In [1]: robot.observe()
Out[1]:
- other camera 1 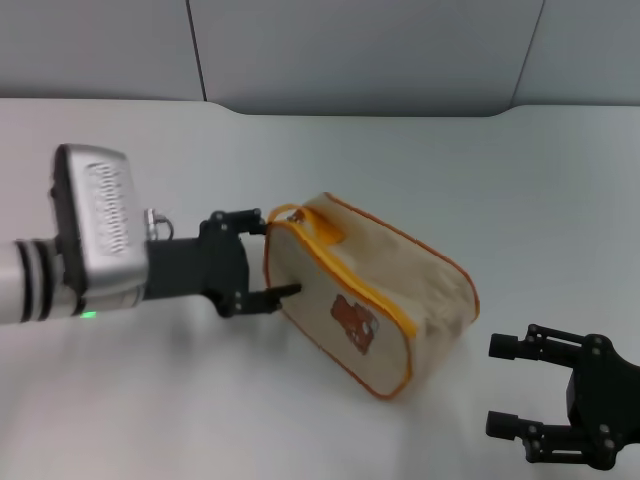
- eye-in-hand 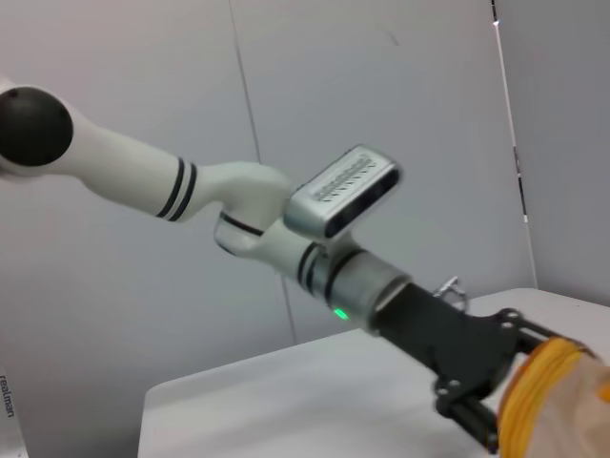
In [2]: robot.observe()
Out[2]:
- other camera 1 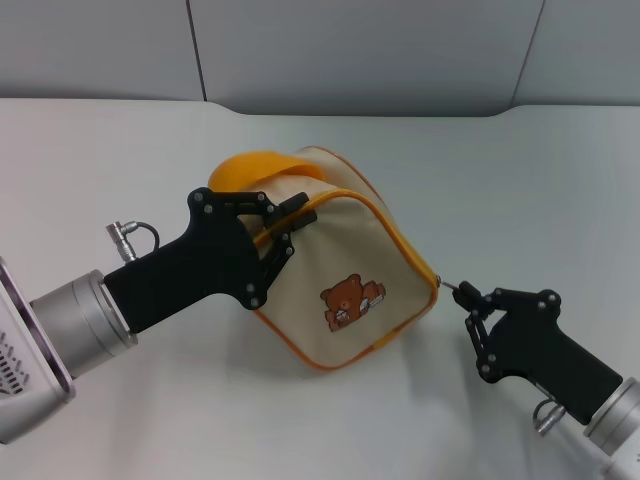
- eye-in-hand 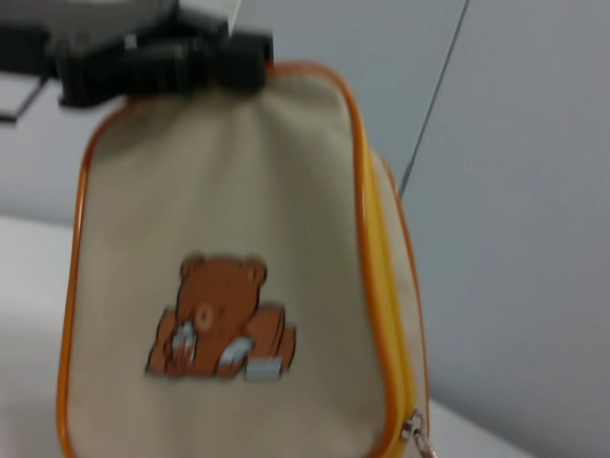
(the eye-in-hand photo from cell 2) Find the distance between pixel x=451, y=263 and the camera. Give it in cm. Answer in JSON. {"answer_cm": 59.4}
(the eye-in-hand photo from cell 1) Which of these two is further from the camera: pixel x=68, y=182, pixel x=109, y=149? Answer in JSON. {"answer": "pixel x=68, y=182"}
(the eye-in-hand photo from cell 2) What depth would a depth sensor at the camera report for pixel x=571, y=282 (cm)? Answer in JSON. {"answer_cm": 51.8}
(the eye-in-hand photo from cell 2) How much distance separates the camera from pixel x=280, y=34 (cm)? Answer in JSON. {"answer_cm": 80.0}
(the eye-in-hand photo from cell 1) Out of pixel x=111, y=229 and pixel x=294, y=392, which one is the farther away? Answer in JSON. {"answer": "pixel x=111, y=229"}
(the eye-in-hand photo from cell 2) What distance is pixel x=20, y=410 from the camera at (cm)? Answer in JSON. {"answer_cm": 33.5}
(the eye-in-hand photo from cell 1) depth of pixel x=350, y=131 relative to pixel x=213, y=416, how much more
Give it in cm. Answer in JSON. {"answer_cm": 21.1}
